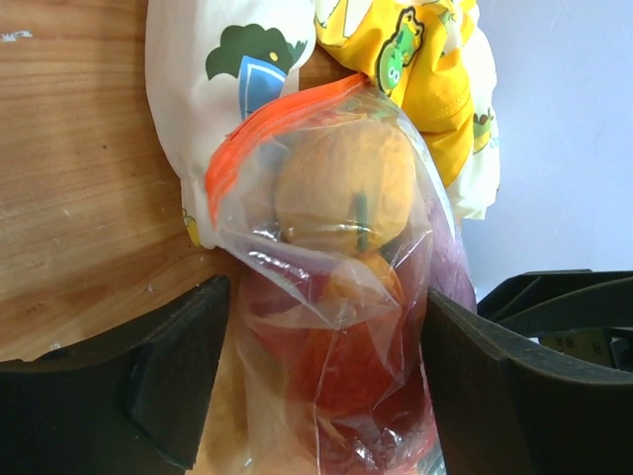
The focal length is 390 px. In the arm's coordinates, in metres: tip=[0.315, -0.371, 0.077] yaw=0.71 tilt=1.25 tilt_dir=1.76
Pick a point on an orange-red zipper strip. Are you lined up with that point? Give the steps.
Orange-red zipper strip: at (278, 116)
Going straight down, the gripper lands at: (204, 283)
Error right in the image ~ -0.036 m (as if seen from straight overhead; perspective puts the point's pixel right of the landing spot)
Error up in the image ~ 0.055 m
Image right, in the arm's axes = (cos(yaw), sin(yaw)) = (cos(0.71), sin(0.71)) = (0.758, 0.652)
Image up, in the arm's axes = (-sin(yaw), cos(yaw)) = (-0.652, 0.758)
Move = error right * image right + error up * image up = -0.036 * (0.758, 0.652) + 0.055 * (-0.652, 0.758) = (-0.063, 0.018) m
Target = tip + move = (0.315, -0.371) + (-0.063, 0.018) = (0.252, -0.353) m
Distance to move = sqrt((-0.063)**2 + 0.018**2) = 0.066 m
Lined up (within 0.02 m)? 0.066 >= 0.02, so no
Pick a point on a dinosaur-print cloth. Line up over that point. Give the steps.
Dinosaur-print cloth: at (422, 49)
Going straight down, the gripper lands at: (204, 283)
Error right in the image ~ 0.135 m
Error up in the image ~ 0.172 m
Image right, in the arm's axes = (cos(yaw), sin(yaw)) = (cos(0.71), sin(0.71)) = (0.758, 0.652)
Image up, in the arm's axes = (-sin(yaw), cos(yaw)) = (-0.652, 0.758)
Move = error right * image right + error up * image up = 0.135 * (0.758, 0.652) + 0.172 * (-0.652, 0.758) = (-0.010, 0.218) m
Target = tip + move = (0.315, -0.371) + (-0.010, 0.218) = (0.305, -0.153) m
Distance to move = sqrt((-0.010)**2 + 0.218**2) = 0.218 m
Lined up before moving (within 0.02 m)? 0.218 >= 0.02, so no
